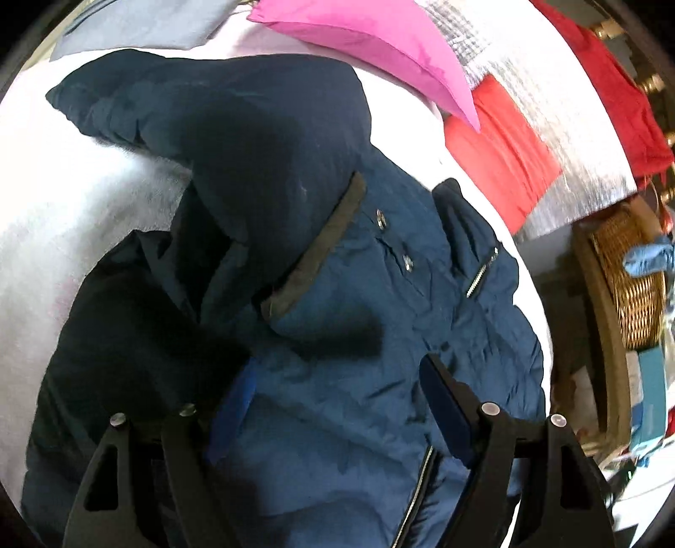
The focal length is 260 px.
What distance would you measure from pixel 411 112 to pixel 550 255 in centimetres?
89.1

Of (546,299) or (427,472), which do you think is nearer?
(427,472)

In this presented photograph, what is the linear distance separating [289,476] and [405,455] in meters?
0.08

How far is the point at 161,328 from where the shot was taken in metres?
0.09

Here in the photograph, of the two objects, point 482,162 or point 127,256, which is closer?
point 127,256

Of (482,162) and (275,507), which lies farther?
(482,162)

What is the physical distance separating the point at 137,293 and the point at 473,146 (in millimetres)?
739

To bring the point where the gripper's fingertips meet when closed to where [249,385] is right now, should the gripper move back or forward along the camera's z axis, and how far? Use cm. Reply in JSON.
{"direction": "back", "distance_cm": 3.7}

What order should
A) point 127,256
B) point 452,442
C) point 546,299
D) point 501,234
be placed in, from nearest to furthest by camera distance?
point 452,442 → point 127,256 → point 501,234 → point 546,299

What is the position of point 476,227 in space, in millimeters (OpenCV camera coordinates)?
(143, -63, 235)

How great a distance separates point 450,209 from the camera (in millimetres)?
246

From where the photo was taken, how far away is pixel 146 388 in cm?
8.0

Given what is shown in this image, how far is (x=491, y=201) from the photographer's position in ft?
1.85

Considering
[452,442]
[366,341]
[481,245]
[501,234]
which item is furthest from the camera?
[501,234]

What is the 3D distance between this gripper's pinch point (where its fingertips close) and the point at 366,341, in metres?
0.02

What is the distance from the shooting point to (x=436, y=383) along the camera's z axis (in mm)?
90

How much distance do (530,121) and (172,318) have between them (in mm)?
913

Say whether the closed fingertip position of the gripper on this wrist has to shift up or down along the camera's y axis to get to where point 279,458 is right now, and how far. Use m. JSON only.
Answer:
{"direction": "down", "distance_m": 0.044}

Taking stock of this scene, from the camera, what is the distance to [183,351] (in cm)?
9.5

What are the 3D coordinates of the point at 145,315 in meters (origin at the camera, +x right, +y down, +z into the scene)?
(-0.084, 0.012, 0.091)

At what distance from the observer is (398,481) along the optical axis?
0.13 meters

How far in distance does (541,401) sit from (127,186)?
48.2 centimetres

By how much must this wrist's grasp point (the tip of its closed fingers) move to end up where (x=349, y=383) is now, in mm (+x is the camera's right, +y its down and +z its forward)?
(6, 14, -2)

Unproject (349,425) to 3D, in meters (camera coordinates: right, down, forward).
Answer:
(0.007, 0.071, 0.123)

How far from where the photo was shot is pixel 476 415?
0.221 feet

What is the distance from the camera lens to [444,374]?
0.296 ft

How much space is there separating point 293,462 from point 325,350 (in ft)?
0.20
